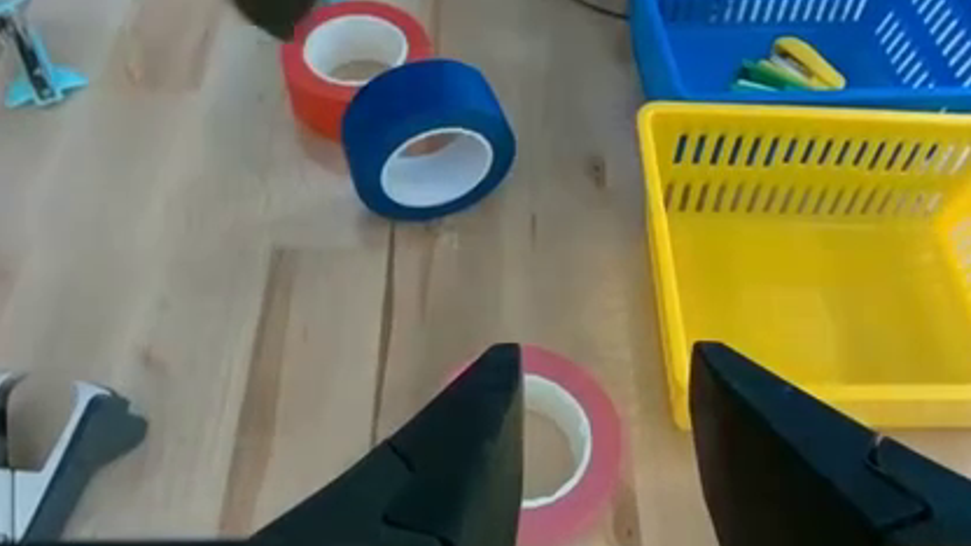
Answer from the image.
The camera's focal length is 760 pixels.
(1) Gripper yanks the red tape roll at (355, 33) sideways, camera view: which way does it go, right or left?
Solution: right
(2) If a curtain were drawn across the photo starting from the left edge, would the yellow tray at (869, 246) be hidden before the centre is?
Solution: no
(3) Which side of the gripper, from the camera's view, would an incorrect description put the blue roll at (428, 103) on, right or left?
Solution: right
